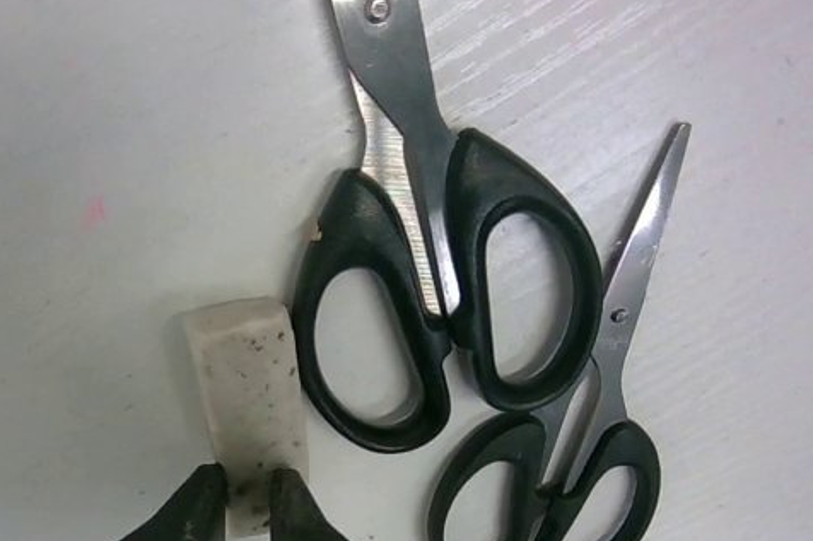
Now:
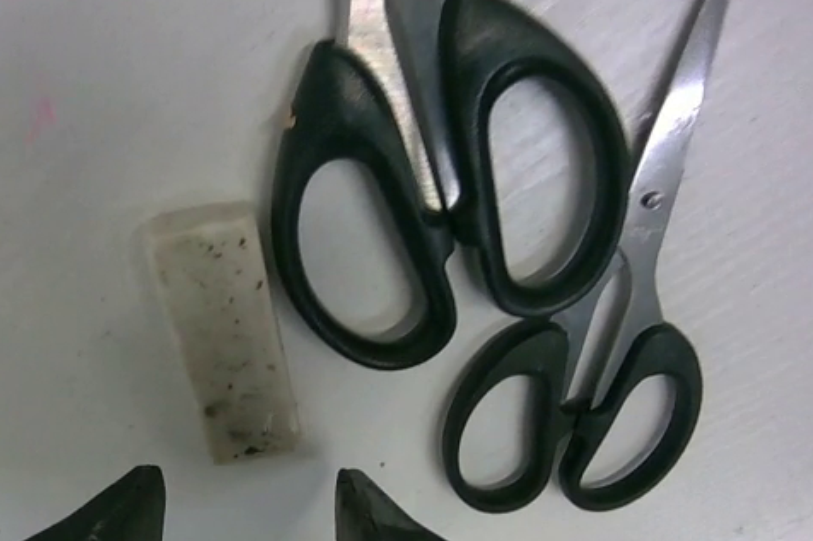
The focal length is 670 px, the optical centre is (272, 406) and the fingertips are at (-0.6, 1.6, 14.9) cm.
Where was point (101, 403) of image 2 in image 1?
[120, 471]
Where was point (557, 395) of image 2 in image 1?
[534, 480]
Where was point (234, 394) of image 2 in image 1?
[262, 472]
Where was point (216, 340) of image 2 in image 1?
[250, 423]
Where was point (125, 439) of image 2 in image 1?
[135, 504]
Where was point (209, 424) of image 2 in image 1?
[236, 501]
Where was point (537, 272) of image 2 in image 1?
[520, 370]
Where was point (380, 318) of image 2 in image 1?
[379, 405]
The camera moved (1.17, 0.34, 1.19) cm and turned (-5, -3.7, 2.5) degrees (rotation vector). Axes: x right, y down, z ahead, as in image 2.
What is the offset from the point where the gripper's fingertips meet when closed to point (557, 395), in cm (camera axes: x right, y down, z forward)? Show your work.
Match in image 1: (534, 480)
Lens distortion: small
With the camera's turn undone = (534, 480) rotated by (5, 3.7, -2.5) degrees = (586, 410)
Parallax in x = 586 - 557 = 29 px
Pixels from centre = 586 - 272 = 314 px
Depth = (focal length · move right - pixels from centre · move ahead) / parallax = (670 · 1.17 - 314 · 1.19) / 29 = (783.9 - 373.66) / 29 = 410.24 / 29 = 14.1 cm
Right of the camera = (x - centre x) · depth / focal length = (557 - 272) · 14.1 / 670 = 6.0 cm
Down from the camera = (y - centre y) · depth / focal length = (395 - 406) · 14.1 / 670 = -0.2 cm
Offset = (right, down, depth) - fingertips = (6.0, -0.2, 14.1) - (-0.6, 1.6, 14.9) = (6.6, -1.8, -0.8) cm
Is that point where the fingertips would close? no
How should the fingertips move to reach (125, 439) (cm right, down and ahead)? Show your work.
Match in image 1: (135, 504)
Lens distortion: small
With the camera's turn undone = (135, 504) rotated by (5, 3.7, -2.5) degrees = (184, 449)
Parallax in x = 184 - 125 = 59 px
Pixels from centre = 184 - 272 = -88 px
Depth = (focal length · move right - pixels from centre · move ahead) / parallax = (670 · 1.17 - (-88) · 1.19) / 59 = (783.9 - (-104.72)) / 59 = 888.62 / 59 = 15.1 cm
Right of the camera = (x - centre x) · depth / focal length = (125 - 272) · 15.1 / 670 = -3.3 cm
Down from the camera = (y - centre y) · depth / focal length = (439 - 406) · 15.1 / 670 = 0.7 cm
Offset = (right, down, depth) - fingertips = (-3.3, 0.7, 15.1) - (-0.6, 1.6, 14.9) = (-2.7, -0.9, 0.2) cm
Is that point where the fingertips would close? maybe
